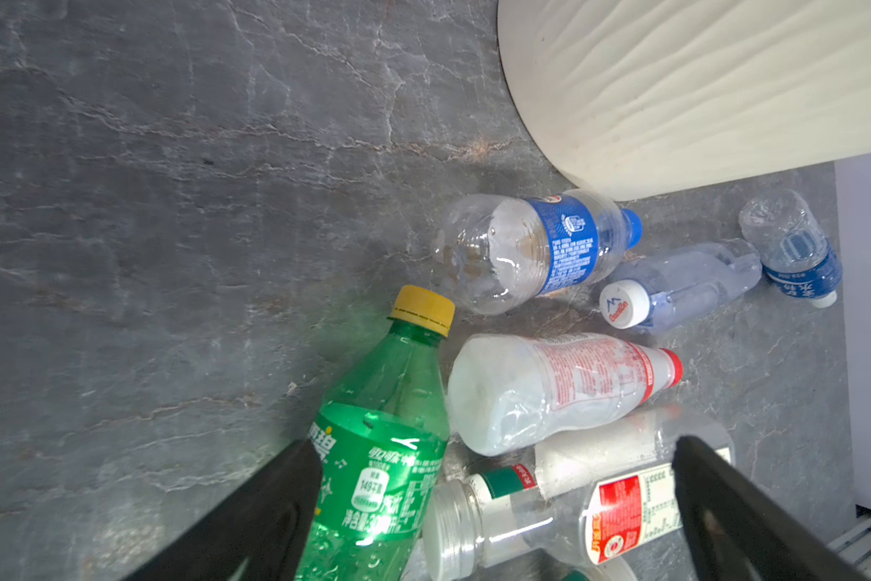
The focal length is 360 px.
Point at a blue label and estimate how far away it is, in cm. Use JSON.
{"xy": [568, 221], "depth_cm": 20.7}
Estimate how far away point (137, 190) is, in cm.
15.7
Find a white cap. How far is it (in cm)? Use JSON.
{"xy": [625, 305], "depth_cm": 25.7}
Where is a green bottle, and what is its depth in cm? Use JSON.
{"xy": [381, 429], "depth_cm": 14.5}
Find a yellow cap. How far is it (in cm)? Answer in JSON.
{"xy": [423, 307], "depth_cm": 17.4}
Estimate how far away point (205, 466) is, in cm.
16.0
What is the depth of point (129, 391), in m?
0.150
